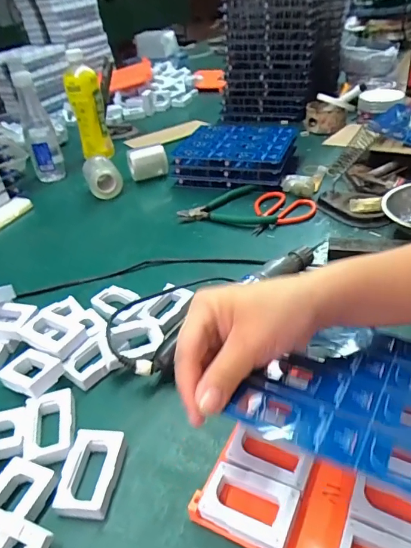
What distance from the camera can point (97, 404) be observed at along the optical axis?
1.264ft

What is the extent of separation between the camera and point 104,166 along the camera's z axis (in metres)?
0.724

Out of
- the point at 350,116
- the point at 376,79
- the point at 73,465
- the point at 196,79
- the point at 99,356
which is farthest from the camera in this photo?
the point at 196,79

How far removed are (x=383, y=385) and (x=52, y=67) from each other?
48.24 inches

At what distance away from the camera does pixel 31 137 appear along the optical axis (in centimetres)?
80.6

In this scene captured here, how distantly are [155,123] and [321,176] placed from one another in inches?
23.86

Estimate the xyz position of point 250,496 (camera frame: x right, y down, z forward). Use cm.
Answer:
(3.2, 15.8, 29.8)

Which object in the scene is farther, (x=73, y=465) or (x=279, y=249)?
(x=279, y=249)

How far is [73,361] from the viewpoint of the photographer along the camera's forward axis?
409 millimetres

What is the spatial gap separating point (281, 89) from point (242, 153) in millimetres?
342

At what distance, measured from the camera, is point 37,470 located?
0.318m

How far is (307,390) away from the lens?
27.4cm

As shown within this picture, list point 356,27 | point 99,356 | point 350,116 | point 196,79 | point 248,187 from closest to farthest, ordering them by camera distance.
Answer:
point 99,356 < point 248,187 < point 350,116 < point 196,79 < point 356,27

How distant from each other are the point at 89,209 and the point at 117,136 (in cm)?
37.6

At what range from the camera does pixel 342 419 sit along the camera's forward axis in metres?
0.249

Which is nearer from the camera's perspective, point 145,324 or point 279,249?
point 145,324

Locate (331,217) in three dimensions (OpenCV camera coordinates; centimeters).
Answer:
(18.1, -8.1, 60.2)

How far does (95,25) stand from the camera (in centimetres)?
128.2

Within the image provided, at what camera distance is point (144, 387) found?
0.396 metres

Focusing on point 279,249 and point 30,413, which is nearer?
point 30,413

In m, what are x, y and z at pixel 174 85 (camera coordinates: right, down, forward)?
(-0.093, -0.556, 1.241)

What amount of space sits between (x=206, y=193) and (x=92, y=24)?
877 millimetres

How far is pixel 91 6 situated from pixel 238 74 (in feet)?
1.966
